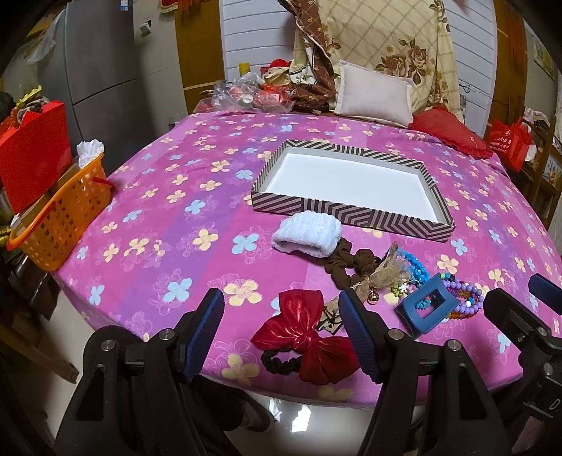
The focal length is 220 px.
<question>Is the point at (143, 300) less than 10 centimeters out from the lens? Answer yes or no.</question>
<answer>no</answer>
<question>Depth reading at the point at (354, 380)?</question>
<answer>It's 16.7 centimeters away.</answer>
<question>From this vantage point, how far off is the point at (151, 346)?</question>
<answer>Maybe 6.4 centimeters.</answer>
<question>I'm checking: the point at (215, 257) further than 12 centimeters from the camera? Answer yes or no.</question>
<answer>yes</answer>
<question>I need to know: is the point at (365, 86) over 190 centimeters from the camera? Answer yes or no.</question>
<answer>no</answer>
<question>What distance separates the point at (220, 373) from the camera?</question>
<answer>That's 17.8 centimeters.</answer>
